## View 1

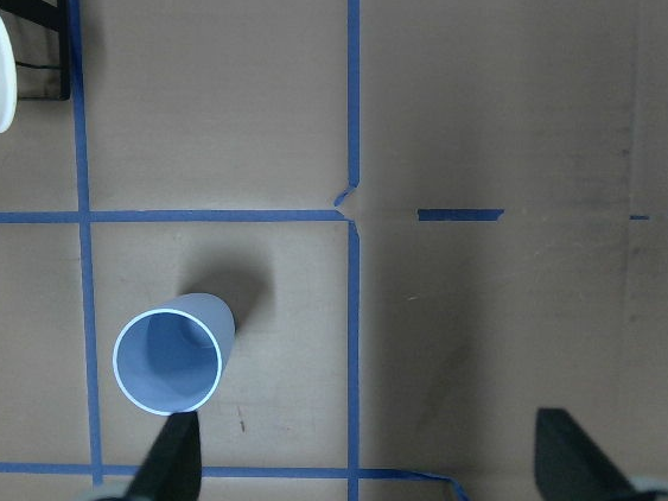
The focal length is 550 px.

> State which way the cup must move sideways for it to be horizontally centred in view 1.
right
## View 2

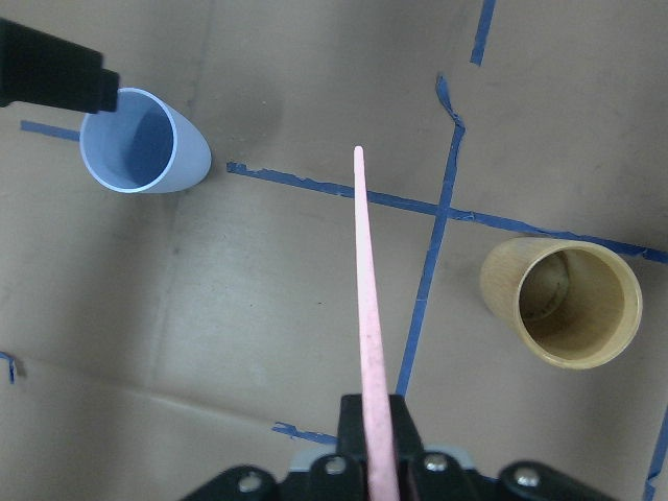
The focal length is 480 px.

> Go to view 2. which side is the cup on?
right
